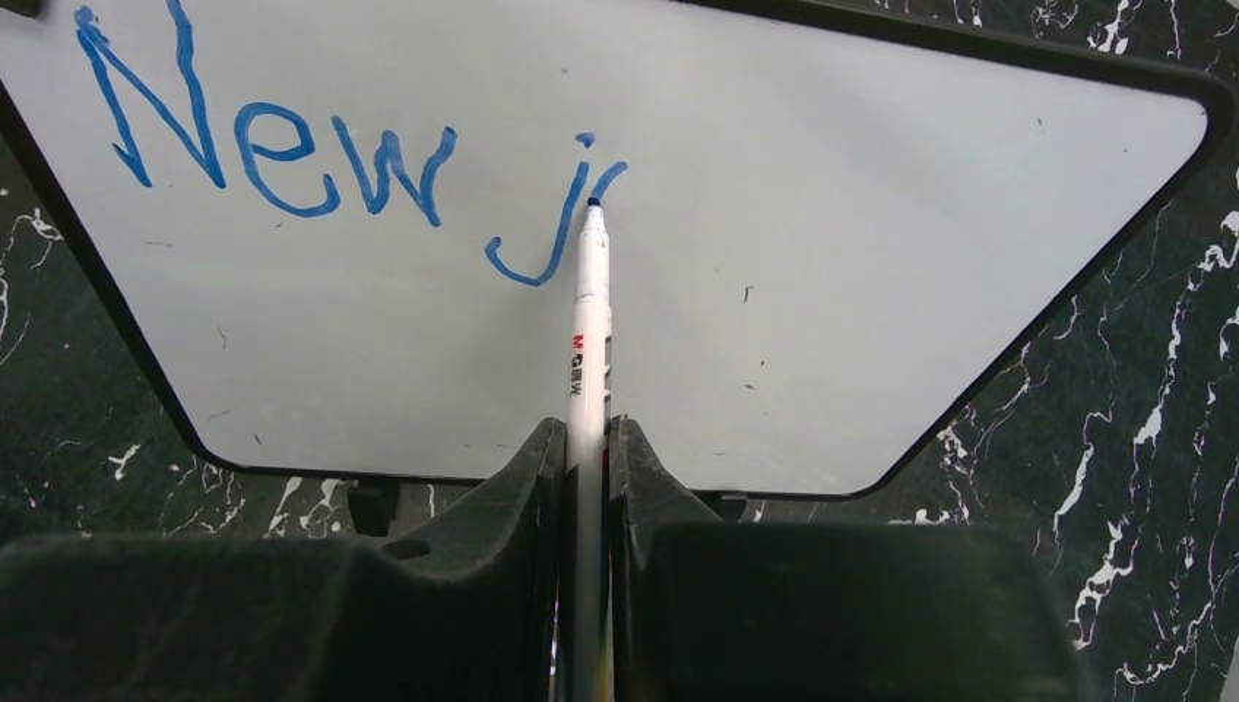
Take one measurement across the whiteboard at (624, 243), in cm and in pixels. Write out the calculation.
Real size ≈ 28.9 cm
Edges: (76, 231), (1097, 254)
Apparent size = sqrt((1097 - 76)^2 + (254 - 231)^2) = 1021 px
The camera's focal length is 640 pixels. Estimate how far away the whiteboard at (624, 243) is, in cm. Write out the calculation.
Depth = focal length * real size / apparent size = 640 * 28.9 / 1021 = 18.1 cm
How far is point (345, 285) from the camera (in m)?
0.186
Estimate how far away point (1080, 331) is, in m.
0.381
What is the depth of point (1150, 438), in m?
0.385
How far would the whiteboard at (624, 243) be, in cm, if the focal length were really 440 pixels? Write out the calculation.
Depth = focal length * real size / apparent size = 440 * 28.9 / 1021 = 12.5 cm
